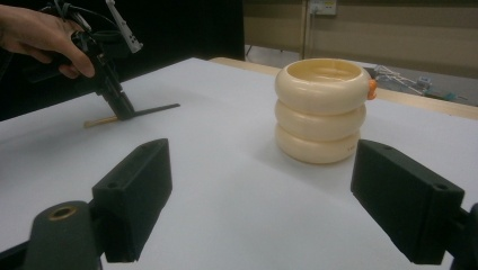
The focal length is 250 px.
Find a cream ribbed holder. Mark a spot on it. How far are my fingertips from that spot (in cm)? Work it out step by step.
Where the fingertips would meet: at (258, 149), depth: about 11.2 cm
Cream ribbed holder: at (326, 87), depth: about 23.4 cm
Forward = object depth - fingertip depth = 23.4 - 11.2 = 12.2 cm
Right of the fingertips: about 7.5 cm
Down from the fingertips: about -5.2 cm
Total distance = sqrt(forward^2 + right^2 + down^2) = sqrt(12.2^2 + 7.5^2 + (-5.2)^2) = 15.2 cm
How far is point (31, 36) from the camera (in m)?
0.310
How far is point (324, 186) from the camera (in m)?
0.258
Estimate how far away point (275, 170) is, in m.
0.284
